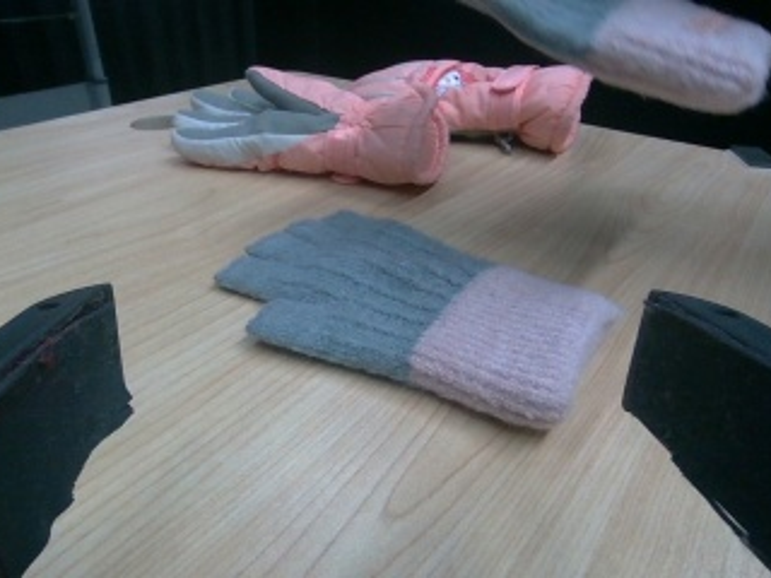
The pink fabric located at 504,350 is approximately 2.0 in in width.
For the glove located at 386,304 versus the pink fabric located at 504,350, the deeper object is the glove.
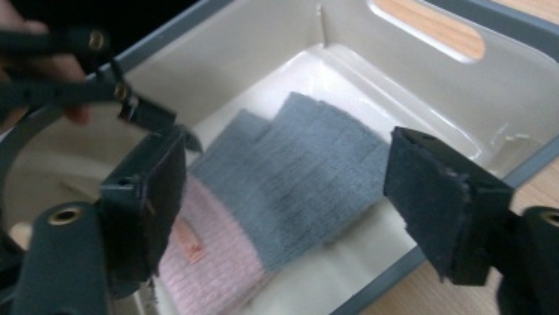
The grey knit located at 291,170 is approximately 3.8 in in width.
